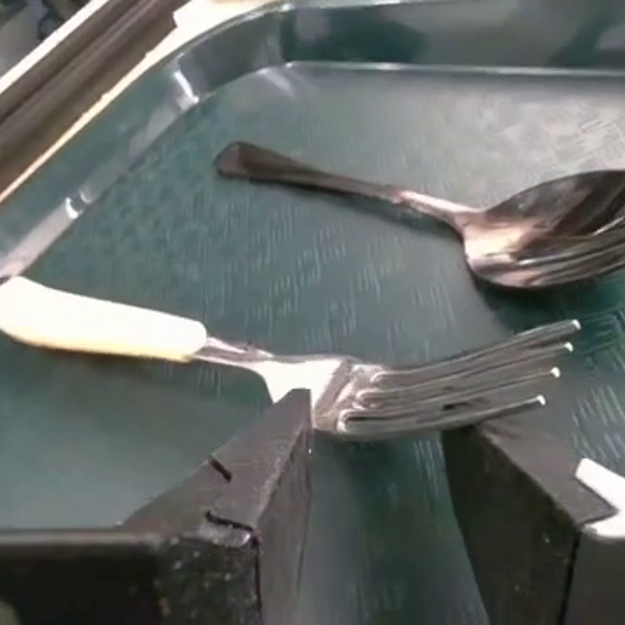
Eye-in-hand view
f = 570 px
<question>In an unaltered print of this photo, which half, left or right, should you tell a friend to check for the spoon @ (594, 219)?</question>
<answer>right</answer>
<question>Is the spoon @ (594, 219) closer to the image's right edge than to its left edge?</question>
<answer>yes</answer>
